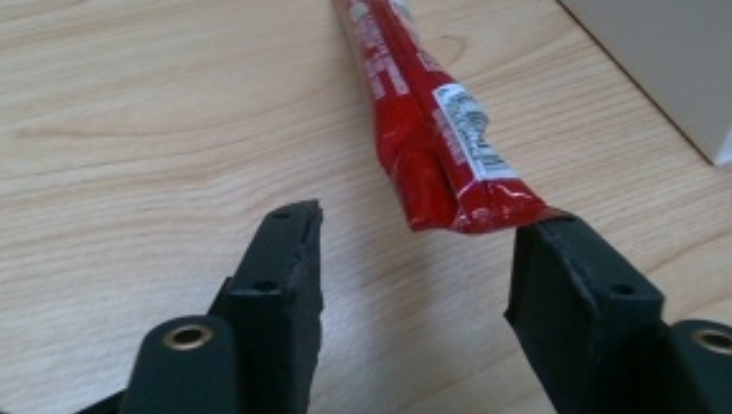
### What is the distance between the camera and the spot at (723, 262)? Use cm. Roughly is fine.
14

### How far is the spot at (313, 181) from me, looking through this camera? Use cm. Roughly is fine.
15

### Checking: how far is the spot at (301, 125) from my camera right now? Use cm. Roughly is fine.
16

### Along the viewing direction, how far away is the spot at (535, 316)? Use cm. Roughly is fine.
9

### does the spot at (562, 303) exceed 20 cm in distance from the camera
Nope.

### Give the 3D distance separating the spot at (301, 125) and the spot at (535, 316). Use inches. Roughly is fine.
4

